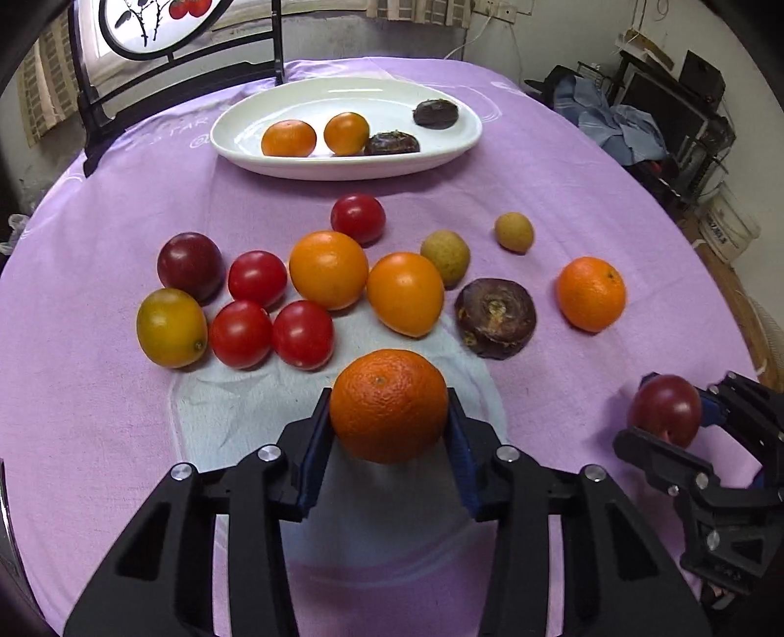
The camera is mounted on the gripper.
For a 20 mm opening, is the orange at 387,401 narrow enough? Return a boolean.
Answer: False
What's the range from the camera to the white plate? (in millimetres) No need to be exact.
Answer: Judging by eye, the white plate is 288 mm from the camera.
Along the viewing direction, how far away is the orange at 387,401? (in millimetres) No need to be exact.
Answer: The depth of the orange at 387,401 is 95 mm.
